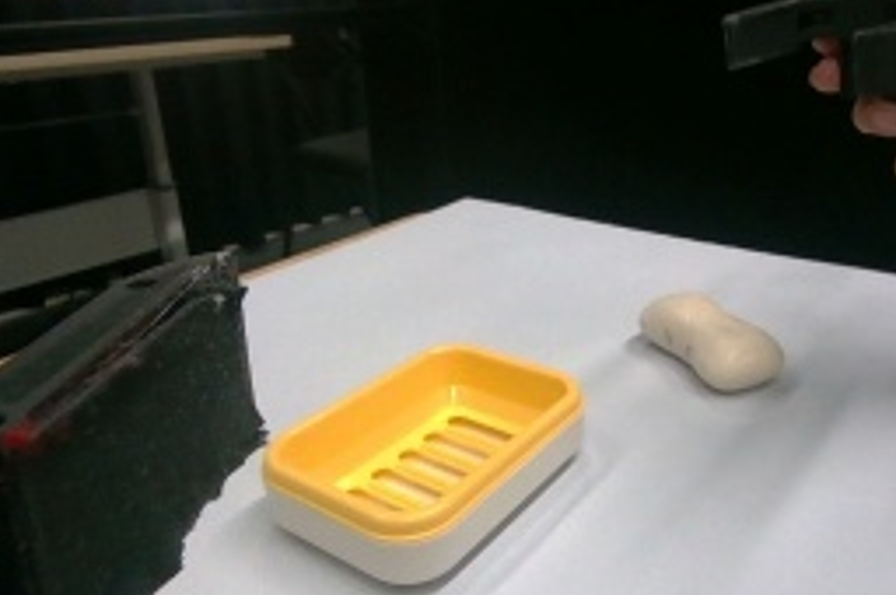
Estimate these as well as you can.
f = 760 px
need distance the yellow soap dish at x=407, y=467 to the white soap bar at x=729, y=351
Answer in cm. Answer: about 18 centimeters
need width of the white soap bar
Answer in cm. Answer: about 3 centimeters
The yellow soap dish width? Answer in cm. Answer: about 13 centimeters
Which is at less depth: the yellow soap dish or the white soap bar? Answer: the yellow soap dish
